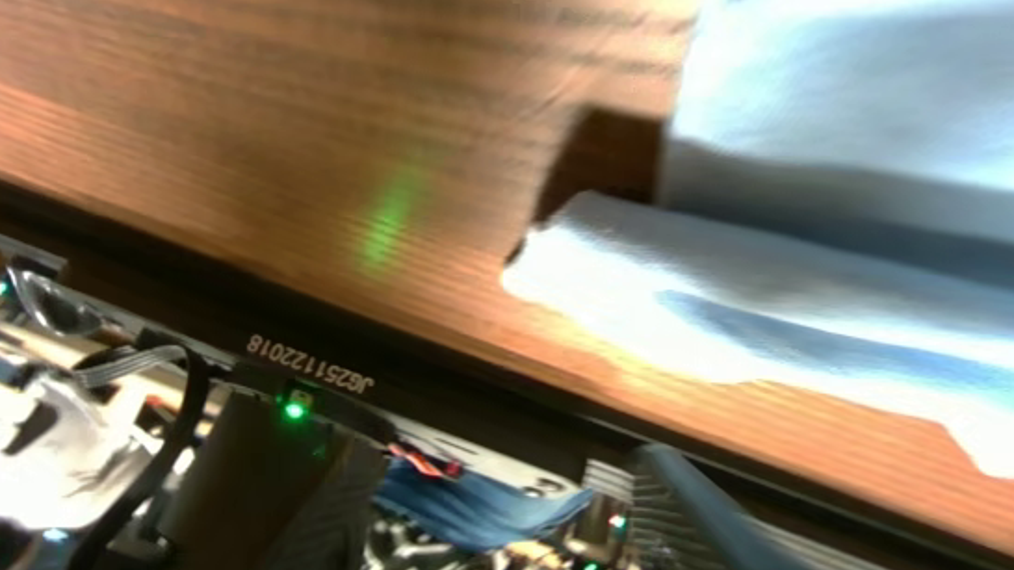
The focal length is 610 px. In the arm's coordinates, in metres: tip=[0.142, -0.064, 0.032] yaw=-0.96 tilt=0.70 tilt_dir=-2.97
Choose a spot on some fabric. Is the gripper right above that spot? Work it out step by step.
Fabric: at (868, 273)
Where the gripper would land: (569, 271)
Offset right in the picture ≈ 0.041 m
Offset up in the picture ≈ 0.025 m
Picture right, in the arm's axes = (cos(yaw), sin(yaw)) = (cos(-0.96), sin(-0.96)) = (0.574, -0.819)
Picture up, in the arm's axes = (-sin(yaw), cos(yaw)) = (0.819, 0.574)
Move = offset right · picture right + offset up · picture up = 0.041 · (0.574, -0.819) + 0.025 · (0.819, 0.574) = (0.044, -0.019) m
New position = tip + move = (0.142, -0.064) + (0.044, -0.019) = (0.186, -0.083) m
Distance to move = √(0.044² + (-0.019)²) = 0.048 m
Lined up (within 0.02 m)? 0.048 ≥ 0.02, so no
